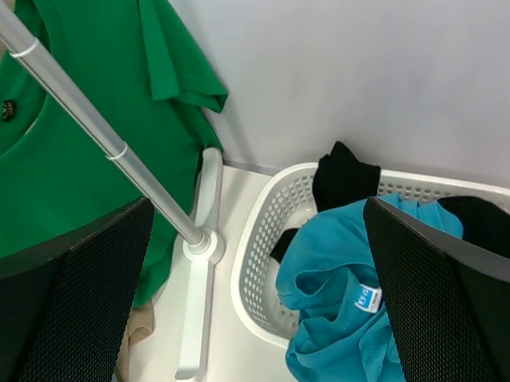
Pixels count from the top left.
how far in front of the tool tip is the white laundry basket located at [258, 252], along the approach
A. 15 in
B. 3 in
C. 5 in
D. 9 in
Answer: C
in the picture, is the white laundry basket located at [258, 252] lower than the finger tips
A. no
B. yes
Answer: B
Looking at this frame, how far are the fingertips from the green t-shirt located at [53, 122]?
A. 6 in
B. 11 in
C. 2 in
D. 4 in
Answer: B
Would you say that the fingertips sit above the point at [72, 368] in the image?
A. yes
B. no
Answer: A
